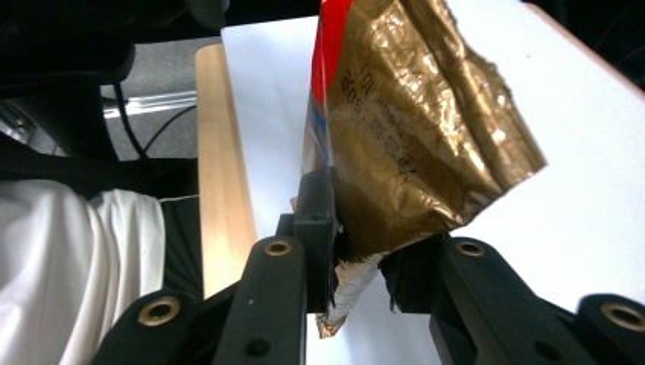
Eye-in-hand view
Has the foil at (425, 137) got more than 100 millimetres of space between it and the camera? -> No
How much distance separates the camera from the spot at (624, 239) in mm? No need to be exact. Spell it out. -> Three hundred three millimetres
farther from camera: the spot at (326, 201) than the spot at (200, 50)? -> No
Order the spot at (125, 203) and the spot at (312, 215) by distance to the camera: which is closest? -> The spot at (312, 215)
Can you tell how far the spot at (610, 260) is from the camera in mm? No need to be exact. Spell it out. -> Two hundred ninety-one millimetres
